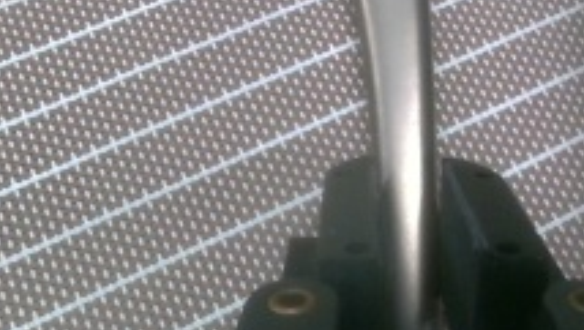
Estimate the depth separation of pixel <135, 50> relative to the silver metal utensil handle near <394, 102>.
1. 0.6 in 2. 1.1 in 3. 0.3 in
2.
Distance from camera to the slim grey metal utensil handle near <394, 61>: does it exceed 2 in?
1. No 2. Yes
2.
Give the 3D distance separating the silver metal utensil handle near <394, 102> and the slim grey metal utensil handle near <394, 61>.
0.3 in.
Between pixel <356, 167> and pixel <582, 77>, what's the distance?
1. 5.3 in 2. 3.5 in 3. 2.3 in
3.
the camera and pixel <582, 77> less than 8 in apart?
1. No 2. Yes
2.
